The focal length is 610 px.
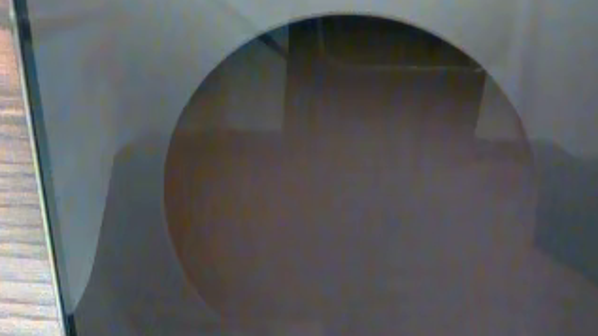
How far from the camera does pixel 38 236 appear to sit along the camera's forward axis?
11.9 cm

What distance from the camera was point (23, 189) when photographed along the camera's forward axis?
0.384 feet

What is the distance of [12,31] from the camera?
109mm

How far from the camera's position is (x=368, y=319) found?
0.286 ft

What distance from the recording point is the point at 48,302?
0.404ft

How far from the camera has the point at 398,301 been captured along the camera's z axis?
0.086m
